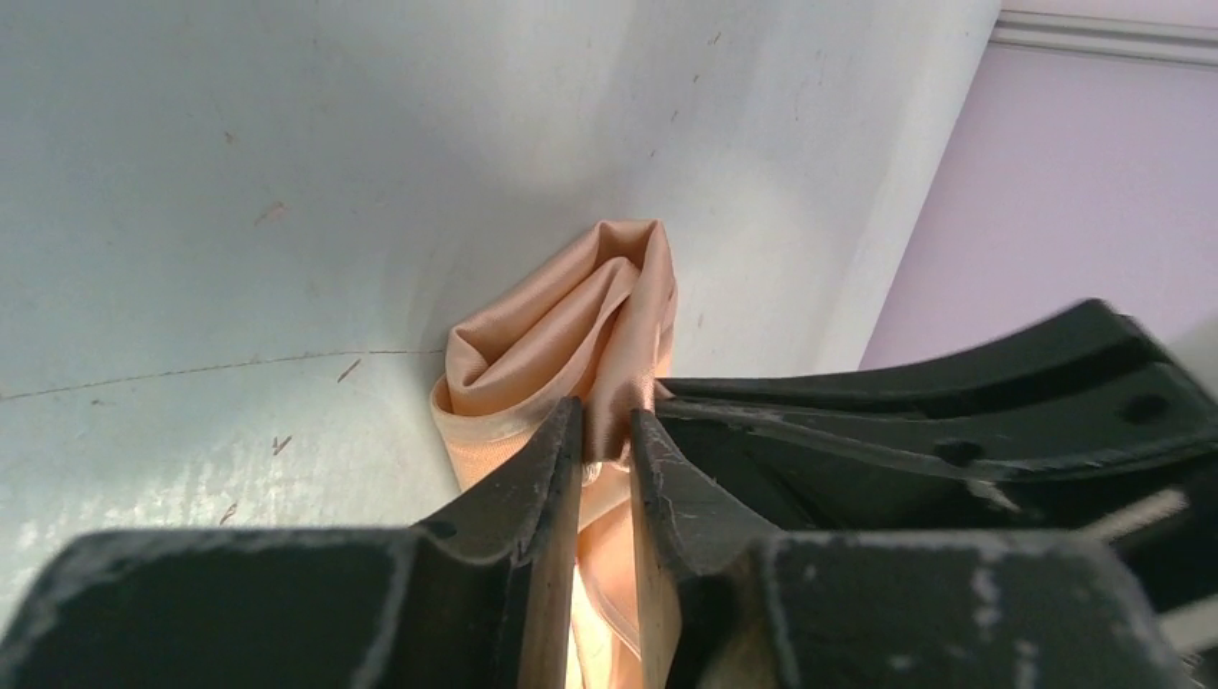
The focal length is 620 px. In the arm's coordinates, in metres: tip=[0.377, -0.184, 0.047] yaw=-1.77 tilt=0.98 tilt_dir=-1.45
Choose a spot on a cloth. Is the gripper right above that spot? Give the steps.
Cloth: pixel (572, 336)
Spot straight below the gripper: (605, 420)
Gap right in the image ≈ 0.008 m, after correcting for the viewing angle (in raw pixels, the point is left of the landing spot)
Gap up in the image ≈ 0.014 m
Image right, in the arm's axes = (cos(yaw), sin(yaw)) = (cos(-1.77), sin(-1.77)) = (-0.198, -0.980)
Image up, in the arm's axes = (-sin(yaw), cos(yaw)) = (0.980, -0.198)
Move = gap right × image right + gap up × image up = 0.008 × (-0.198, -0.980) + 0.014 × (0.980, -0.198) = (0.012, -0.011) m
New position = tip + move = (0.377, -0.184) + (0.012, -0.011) = (0.389, -0.195) m
Length of the move = √(0.012² + (-0.011)²) = 0.016 m
Lined up (within 0.02 m)? 0.016 < 0.02, so yes
